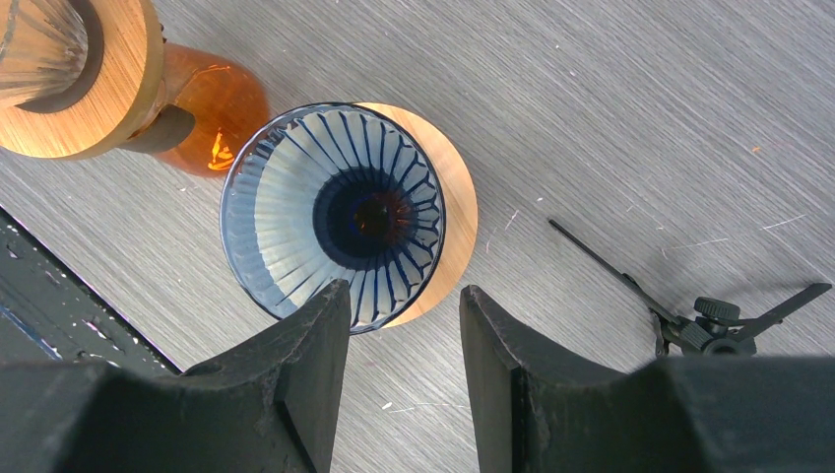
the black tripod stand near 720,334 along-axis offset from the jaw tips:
3.0 centimetres
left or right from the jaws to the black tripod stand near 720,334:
Right
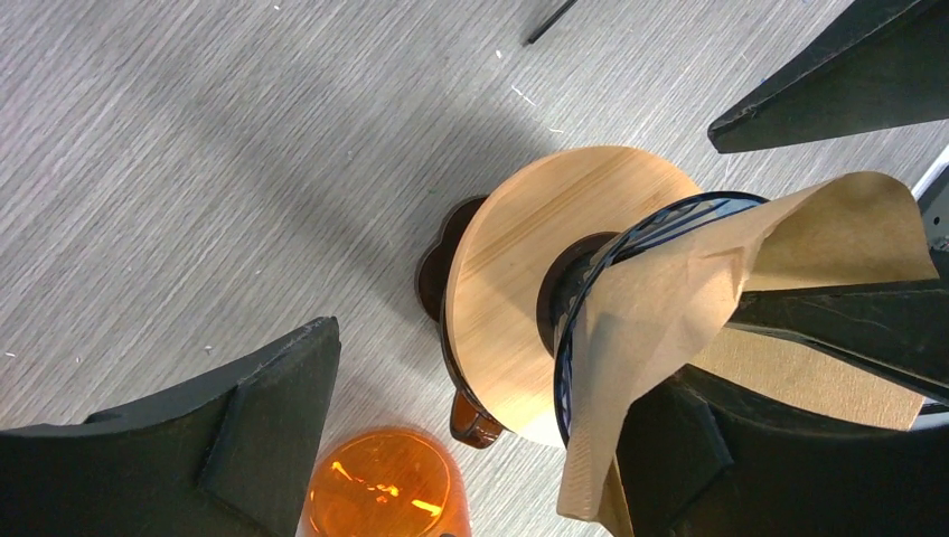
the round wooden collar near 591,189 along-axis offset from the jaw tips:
5.5 centimetres
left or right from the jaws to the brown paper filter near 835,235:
Right
